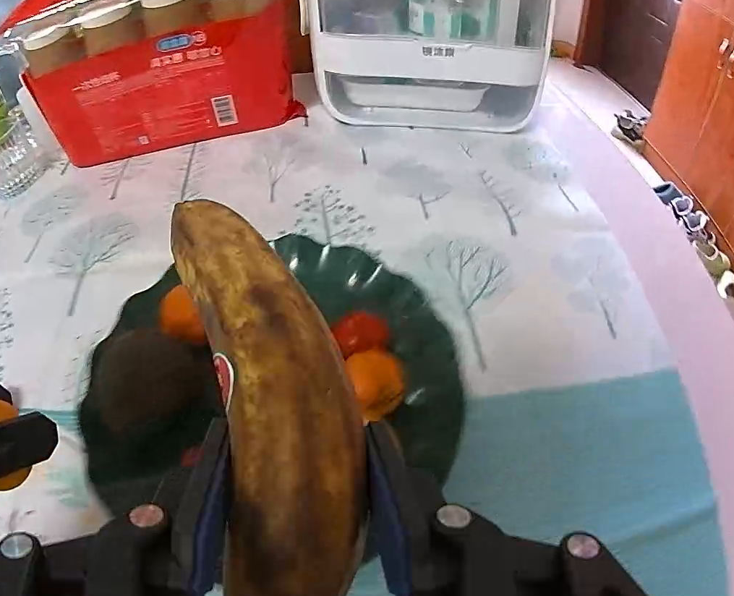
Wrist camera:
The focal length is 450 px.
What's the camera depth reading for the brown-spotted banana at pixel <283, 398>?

3.8 inches.

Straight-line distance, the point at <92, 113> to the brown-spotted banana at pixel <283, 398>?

17.9 inches.

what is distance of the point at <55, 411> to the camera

10.0 inches.

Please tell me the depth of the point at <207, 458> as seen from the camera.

3.6 inches.

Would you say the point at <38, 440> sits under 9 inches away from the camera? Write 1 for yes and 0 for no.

1

